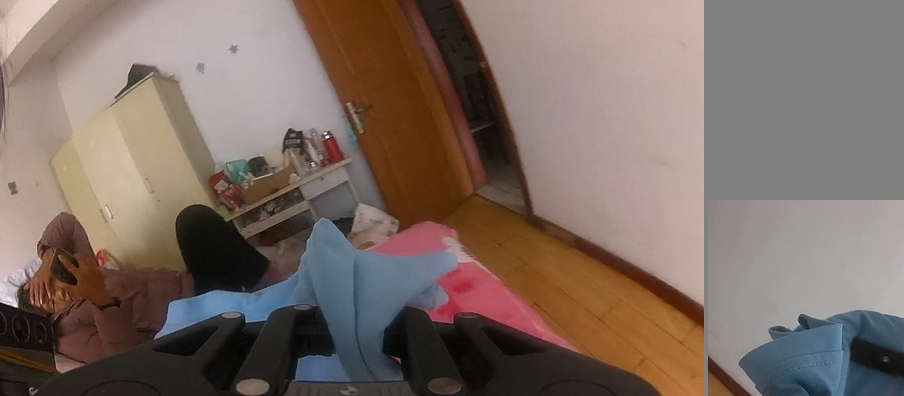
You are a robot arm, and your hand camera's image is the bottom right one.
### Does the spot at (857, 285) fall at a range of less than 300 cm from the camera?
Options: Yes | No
Yes

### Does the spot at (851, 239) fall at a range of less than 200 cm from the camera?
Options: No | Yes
Yes

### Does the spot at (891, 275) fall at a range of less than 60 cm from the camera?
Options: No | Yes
No

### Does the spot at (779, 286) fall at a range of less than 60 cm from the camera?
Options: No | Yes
No

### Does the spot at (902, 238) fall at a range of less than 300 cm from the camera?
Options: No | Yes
Yes

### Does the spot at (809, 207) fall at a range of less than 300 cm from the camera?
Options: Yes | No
Yes

